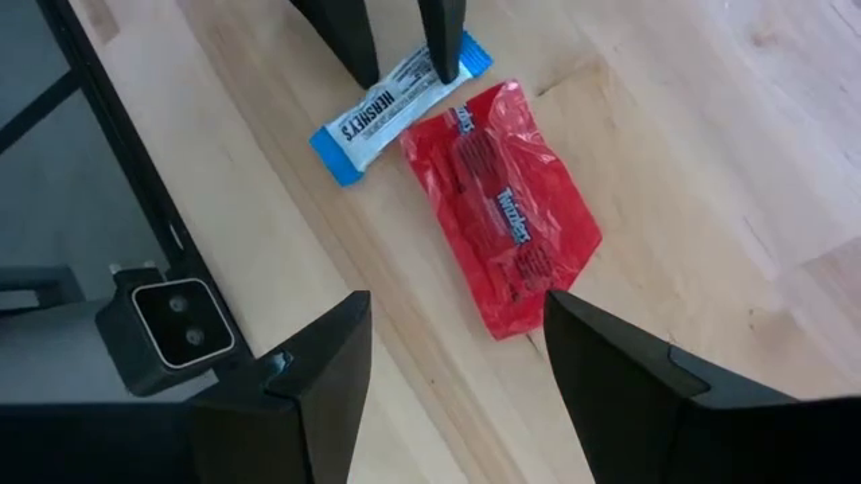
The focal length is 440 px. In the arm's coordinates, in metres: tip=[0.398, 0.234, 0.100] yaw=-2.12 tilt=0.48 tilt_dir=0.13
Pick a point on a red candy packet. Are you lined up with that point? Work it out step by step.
Red candy packet: pixel (518, 223)
Where the gripper would land: (517, 283)
Error right in the picture ≈ 0.000 m
Error up in the picture ≈ 0.026 m
Picture right, in the arm's axes = (cos(yaw), sin(yaw)) = (cos(-2.12), sin(-2.12)) = (-0.522, -0.853)
Picture up, in the arm's axes = (-sin(yaw), cos(yaw)) = (0.853, -0.522)
Move = error right * picture right + error up * picture up = 0.000 * (-0.522, -0.853) + 0.026 * (0.853, -0.522) = (0.022, -0.014) m
New position = tip + move = (0.398, 0.234) + (0.022, -0.014) = (0.420, 0.220) m
Distance to move = sqrt(0.022^2 + (-0.014)^2) = 0.026 m
Lined up (within 0.02 m)? 0.026 >= 0.02, so no
